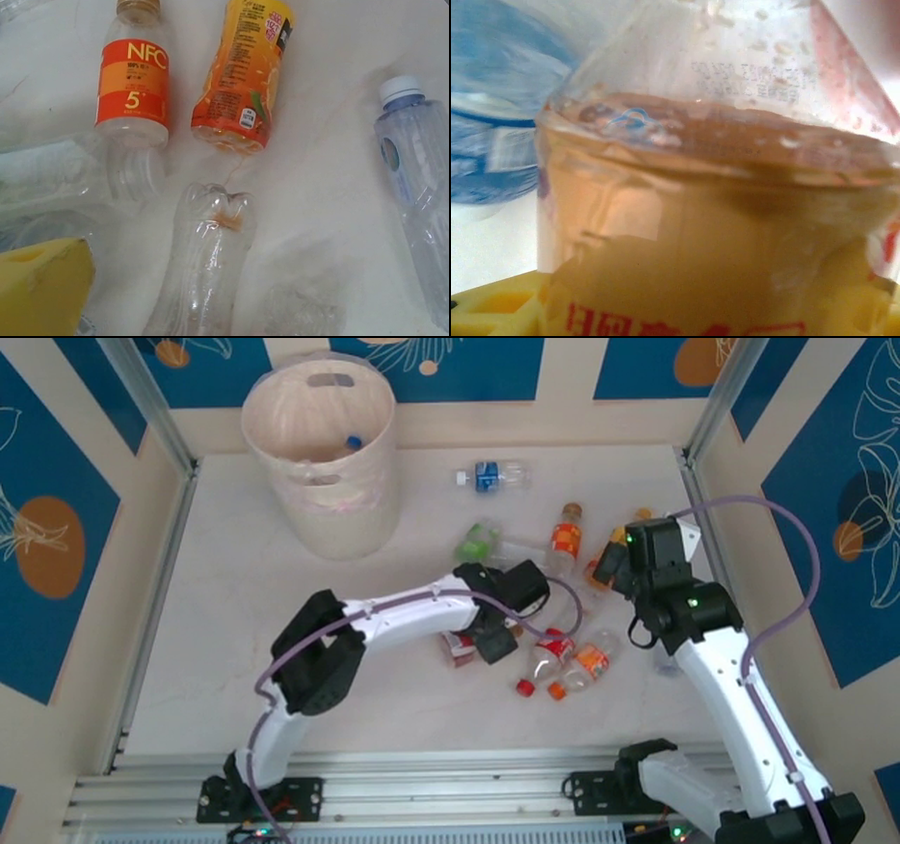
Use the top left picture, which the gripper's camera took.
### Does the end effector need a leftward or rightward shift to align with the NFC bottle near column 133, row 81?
left

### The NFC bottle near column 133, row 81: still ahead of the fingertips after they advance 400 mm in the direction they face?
No.

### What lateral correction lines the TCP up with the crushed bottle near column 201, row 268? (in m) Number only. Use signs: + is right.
-0.050

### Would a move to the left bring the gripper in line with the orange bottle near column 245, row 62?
Yes.

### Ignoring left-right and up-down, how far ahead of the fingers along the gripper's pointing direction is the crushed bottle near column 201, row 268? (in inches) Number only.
4.6

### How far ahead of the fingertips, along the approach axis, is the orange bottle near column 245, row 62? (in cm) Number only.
22.0

